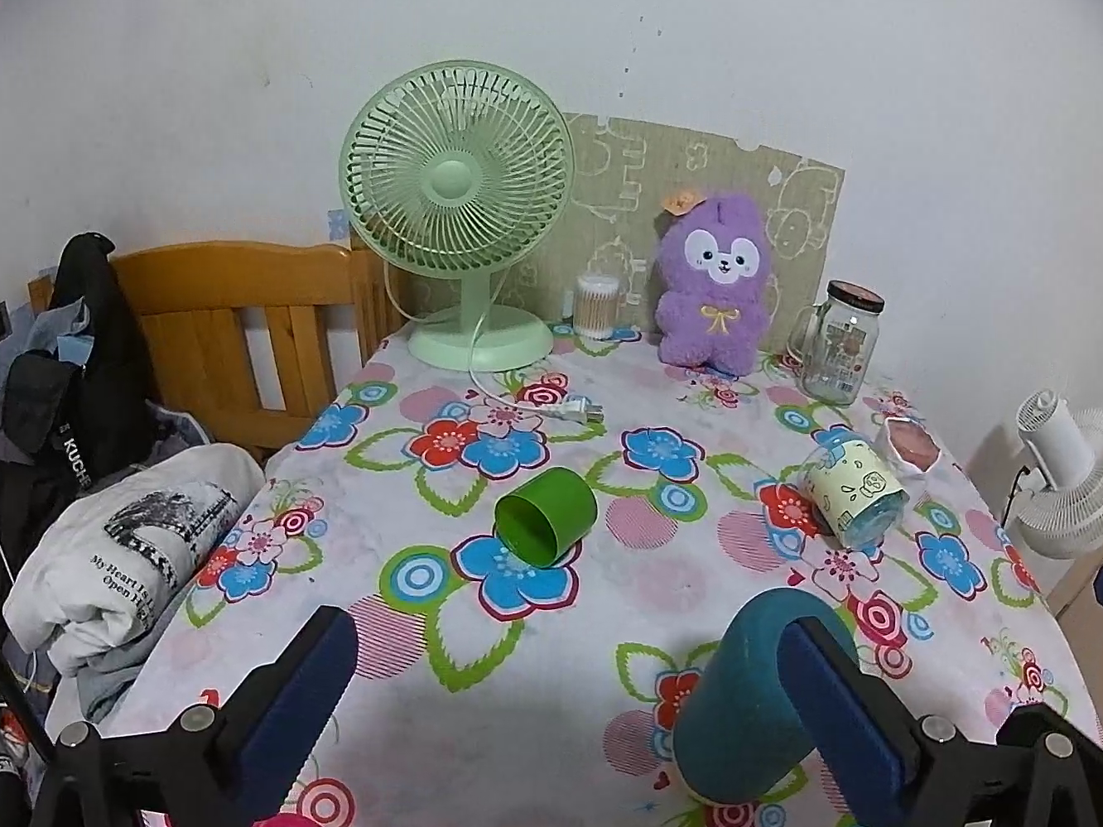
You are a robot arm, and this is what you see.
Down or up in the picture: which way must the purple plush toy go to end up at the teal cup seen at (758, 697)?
down
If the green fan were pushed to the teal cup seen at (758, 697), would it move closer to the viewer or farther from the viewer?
closer
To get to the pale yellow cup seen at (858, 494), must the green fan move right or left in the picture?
right
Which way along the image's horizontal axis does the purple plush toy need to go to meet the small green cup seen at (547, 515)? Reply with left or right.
left
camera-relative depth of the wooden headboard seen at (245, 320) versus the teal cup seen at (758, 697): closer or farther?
farther
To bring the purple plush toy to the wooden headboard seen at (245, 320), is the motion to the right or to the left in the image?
left
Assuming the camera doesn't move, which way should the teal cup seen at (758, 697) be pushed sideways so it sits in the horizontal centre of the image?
left
